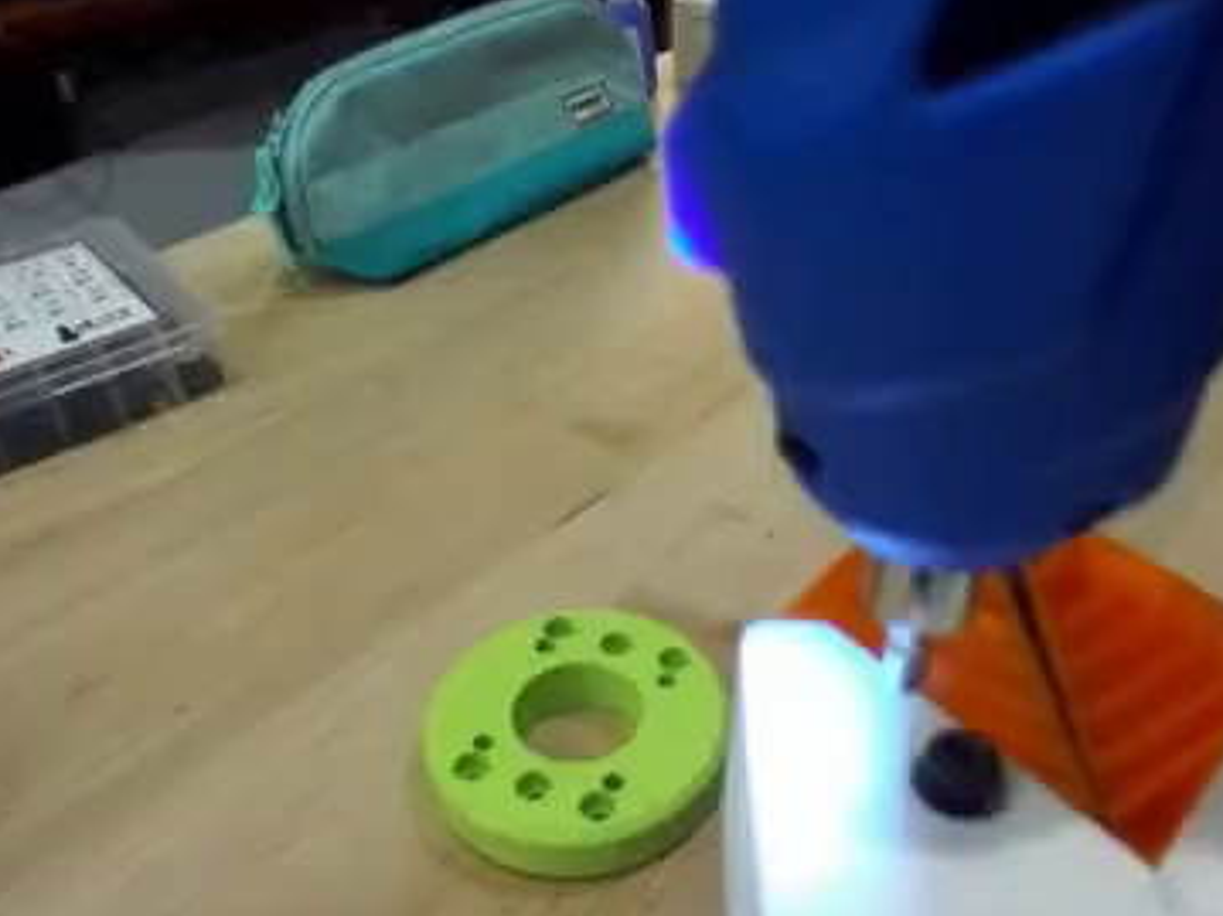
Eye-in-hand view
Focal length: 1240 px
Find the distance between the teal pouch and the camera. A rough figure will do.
62 cm.

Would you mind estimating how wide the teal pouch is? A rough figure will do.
11 cm.

